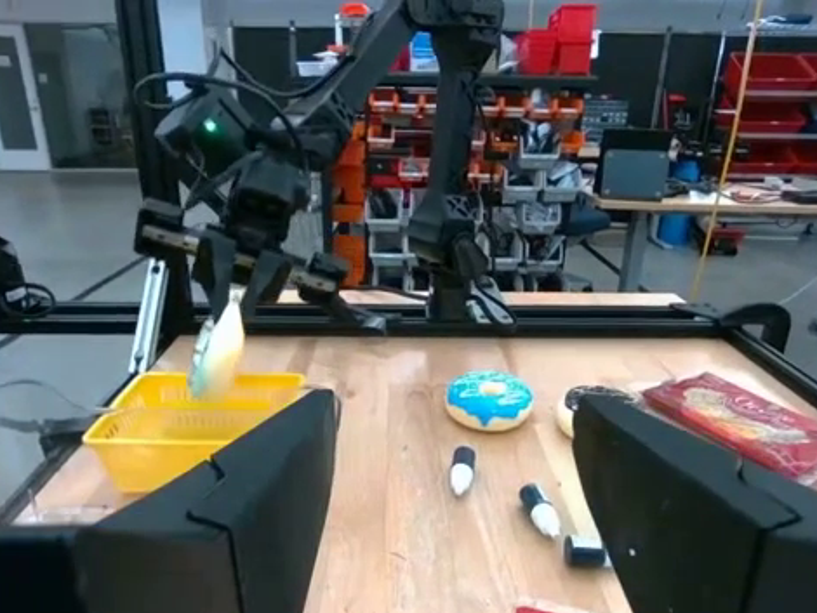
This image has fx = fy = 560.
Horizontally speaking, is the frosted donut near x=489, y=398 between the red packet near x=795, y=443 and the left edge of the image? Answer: yes
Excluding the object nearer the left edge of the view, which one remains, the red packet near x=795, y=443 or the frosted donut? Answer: the red packet
